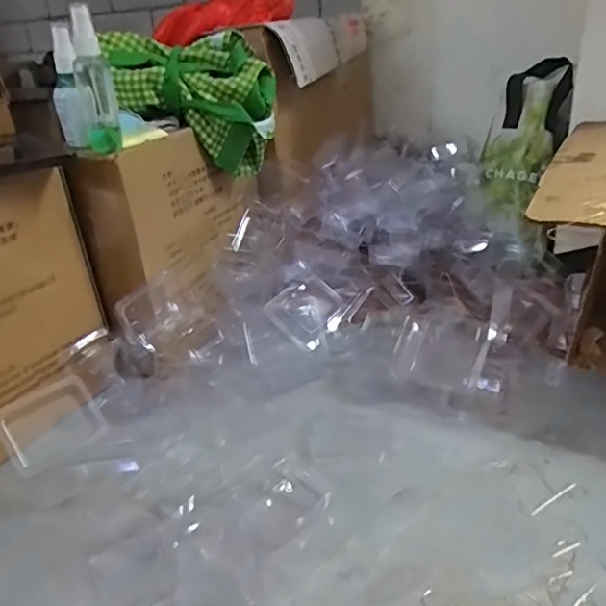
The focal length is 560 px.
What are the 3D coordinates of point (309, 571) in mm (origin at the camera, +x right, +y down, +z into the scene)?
(5, 207, 439)

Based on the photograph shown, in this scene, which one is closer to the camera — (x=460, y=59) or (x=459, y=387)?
(x=459, y=387)

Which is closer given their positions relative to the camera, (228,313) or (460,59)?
(228,313)

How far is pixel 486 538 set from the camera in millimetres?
451

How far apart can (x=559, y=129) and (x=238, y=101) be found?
0.499 meters

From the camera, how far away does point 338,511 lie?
0.484 metres

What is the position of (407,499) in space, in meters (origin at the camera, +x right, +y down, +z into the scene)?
(0.091, 0.171, 0.493)

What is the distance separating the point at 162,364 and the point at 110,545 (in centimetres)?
23.6

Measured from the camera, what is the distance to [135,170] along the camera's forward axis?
599mm

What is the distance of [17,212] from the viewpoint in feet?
1.794

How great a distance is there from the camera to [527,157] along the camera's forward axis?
2.748 feet

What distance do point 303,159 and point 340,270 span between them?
19.8cm

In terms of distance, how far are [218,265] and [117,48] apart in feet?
0.946

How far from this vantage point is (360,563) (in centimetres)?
44.0

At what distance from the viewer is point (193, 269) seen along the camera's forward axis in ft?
2.346

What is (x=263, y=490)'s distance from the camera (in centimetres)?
51.1

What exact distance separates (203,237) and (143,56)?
0.227m

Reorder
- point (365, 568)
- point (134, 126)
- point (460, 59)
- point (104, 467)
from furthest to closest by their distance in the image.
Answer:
point (460, 59) → point (134, 126) → point (104, 467) → point (365, 568)

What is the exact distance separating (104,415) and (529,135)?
70.5 cm

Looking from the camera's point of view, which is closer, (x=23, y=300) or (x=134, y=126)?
(x=23, y=300)

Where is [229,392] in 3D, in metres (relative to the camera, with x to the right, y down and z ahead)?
(-0.084, 0.102, 0.645)

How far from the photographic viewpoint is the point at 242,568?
0.447 m

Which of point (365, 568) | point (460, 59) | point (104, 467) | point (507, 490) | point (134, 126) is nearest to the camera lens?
point (365, 568)
